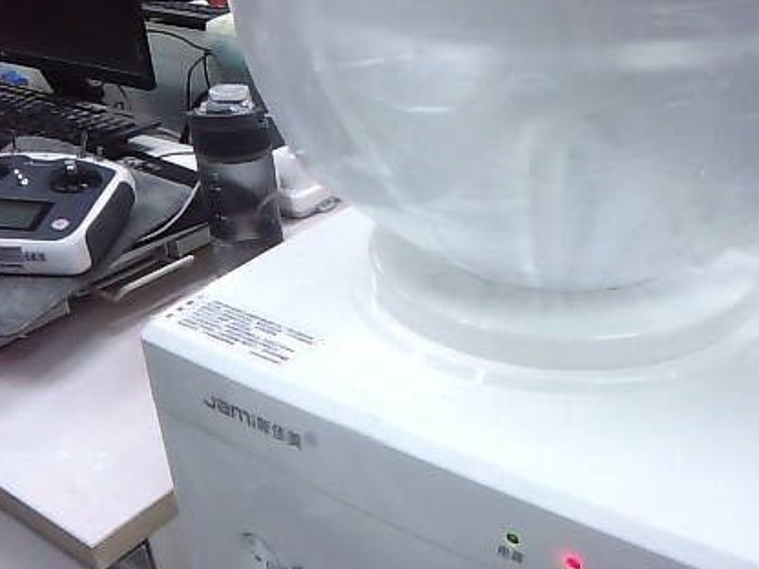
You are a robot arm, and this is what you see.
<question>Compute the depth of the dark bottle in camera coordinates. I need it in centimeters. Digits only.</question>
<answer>75.9</answer>
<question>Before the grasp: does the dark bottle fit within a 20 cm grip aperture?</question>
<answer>Yes</answer>
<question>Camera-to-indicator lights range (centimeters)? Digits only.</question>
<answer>29.6</answer>
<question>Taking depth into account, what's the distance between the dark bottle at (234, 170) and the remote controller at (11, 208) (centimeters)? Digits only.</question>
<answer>19.7</answer>
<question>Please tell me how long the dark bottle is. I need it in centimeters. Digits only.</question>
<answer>14.6</answer>
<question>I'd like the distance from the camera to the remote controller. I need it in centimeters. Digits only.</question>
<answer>74.2</answer>
